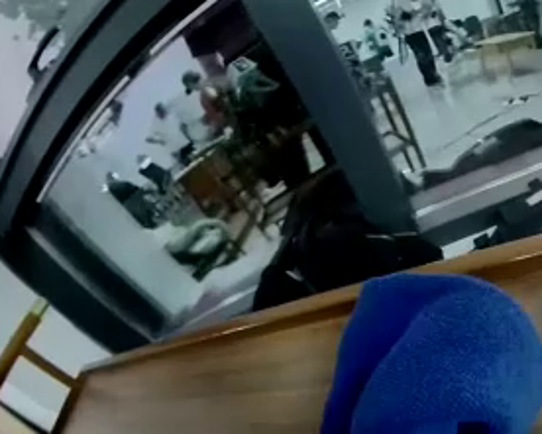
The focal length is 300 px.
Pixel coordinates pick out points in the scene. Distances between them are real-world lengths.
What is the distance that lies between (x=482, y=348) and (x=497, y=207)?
0.555m

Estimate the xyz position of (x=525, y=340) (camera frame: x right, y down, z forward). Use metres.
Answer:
(0.074, 0.033, 0.060)

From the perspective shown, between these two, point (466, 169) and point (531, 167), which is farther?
point (466, 169)

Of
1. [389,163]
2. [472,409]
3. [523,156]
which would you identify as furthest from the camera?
[523,156]

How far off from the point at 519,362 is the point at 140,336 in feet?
3.692

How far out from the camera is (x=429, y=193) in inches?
26.56

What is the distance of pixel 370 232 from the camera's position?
1.631 feet

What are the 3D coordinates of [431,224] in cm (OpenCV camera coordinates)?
(31.1, 0.2, 54.0)

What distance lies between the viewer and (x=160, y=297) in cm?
114.9

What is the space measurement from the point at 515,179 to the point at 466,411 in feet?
2.127

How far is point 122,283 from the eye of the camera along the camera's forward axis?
3.442 feet

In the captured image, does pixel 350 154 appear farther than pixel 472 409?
Yes

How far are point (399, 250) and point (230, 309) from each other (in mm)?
521

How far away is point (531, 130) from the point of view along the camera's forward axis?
0.598 meters

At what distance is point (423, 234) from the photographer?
0.535m

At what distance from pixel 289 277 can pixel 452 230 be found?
33.6 cm

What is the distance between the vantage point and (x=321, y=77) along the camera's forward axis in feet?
1.430

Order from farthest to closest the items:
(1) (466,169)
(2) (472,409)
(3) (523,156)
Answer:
(1) (466,169)
(3) (523,156)
(2) (472,409)

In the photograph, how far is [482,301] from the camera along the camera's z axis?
0.071 meters

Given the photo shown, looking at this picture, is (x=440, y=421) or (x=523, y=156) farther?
(x=523, y=156)

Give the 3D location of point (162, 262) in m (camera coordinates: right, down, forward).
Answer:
(-0.455, 0.169, 1.276)

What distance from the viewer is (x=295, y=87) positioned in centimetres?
45.3

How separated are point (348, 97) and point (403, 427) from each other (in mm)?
450
